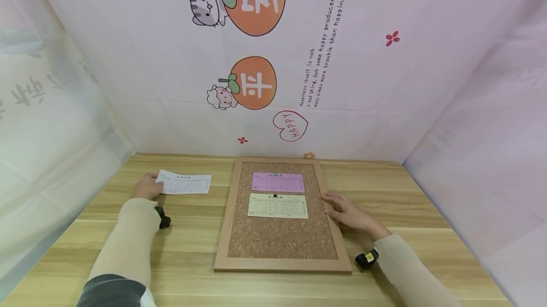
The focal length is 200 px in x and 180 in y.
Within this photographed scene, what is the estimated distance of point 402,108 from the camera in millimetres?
602

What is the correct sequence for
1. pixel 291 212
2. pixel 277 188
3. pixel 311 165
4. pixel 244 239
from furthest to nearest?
1. pixel 311 165
2. pixel 277 188
3. pixel 291 212
4. pixel 244 239

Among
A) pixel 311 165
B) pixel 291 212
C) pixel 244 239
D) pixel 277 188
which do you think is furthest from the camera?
pixel 311 165

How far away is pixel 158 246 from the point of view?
18.92 inches

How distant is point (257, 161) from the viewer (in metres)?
0.732

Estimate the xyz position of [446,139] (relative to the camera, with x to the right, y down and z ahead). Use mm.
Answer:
(545, -47, 623)

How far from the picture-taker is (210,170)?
0.700 meters

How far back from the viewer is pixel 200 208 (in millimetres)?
573

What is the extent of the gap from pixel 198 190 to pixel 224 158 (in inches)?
6.85

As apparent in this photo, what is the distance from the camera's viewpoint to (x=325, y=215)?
55.5 cm

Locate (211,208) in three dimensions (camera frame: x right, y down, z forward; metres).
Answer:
(-0.161, 0.174, 0.575)

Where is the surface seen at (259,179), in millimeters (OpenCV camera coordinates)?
(-28, 94, 656)

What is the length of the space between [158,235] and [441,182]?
0.813 metres

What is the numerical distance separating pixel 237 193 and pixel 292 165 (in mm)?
227

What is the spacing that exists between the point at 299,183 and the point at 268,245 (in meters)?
0.239

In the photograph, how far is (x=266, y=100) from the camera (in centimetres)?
58.0

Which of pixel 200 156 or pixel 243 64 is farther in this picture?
pixel 200 156

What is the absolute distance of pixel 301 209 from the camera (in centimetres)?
56.7

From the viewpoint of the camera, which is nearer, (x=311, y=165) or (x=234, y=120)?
(x=234, y=120)

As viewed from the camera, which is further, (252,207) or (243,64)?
(252,207)

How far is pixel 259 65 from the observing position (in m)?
0.508

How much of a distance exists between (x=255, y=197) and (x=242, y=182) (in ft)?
0.247

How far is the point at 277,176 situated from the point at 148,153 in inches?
19.47
